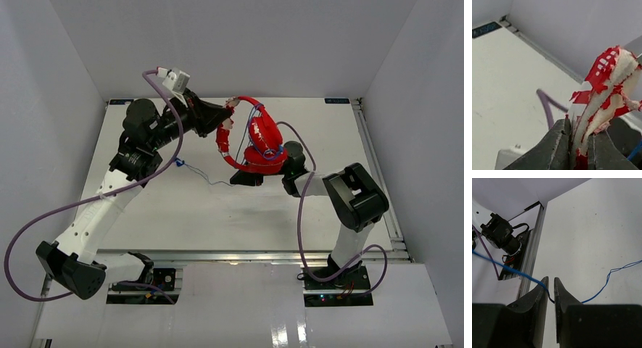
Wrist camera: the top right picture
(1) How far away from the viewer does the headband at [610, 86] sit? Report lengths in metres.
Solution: 0.125
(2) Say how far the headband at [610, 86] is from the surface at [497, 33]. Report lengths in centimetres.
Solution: 80.5
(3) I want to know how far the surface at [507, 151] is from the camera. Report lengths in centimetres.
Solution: 33.1
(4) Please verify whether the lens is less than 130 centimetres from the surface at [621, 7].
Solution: Yes.
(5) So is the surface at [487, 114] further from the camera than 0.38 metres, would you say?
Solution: Yes.
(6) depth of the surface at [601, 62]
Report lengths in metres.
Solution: 0.128
